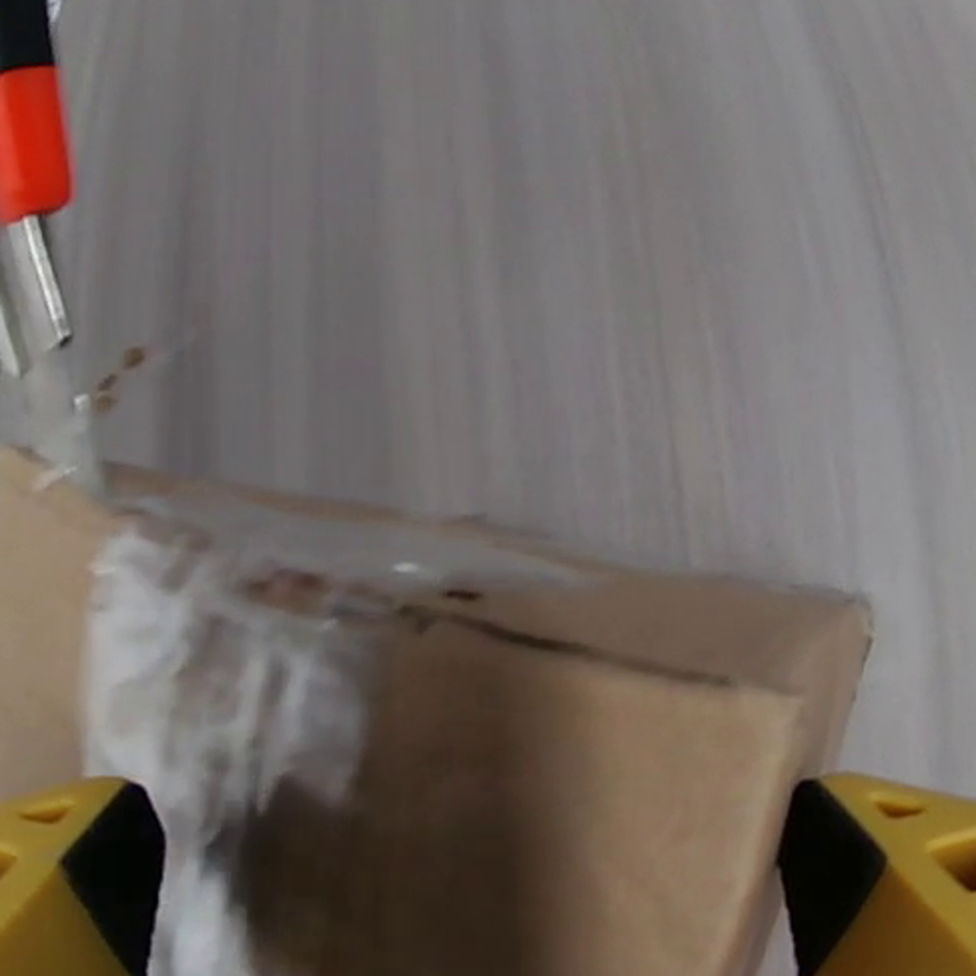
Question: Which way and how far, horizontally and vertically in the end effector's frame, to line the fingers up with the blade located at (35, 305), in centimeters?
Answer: 6 centimeters to the left / 5 centimeters up

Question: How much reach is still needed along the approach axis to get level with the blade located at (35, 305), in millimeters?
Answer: 45 millimeters

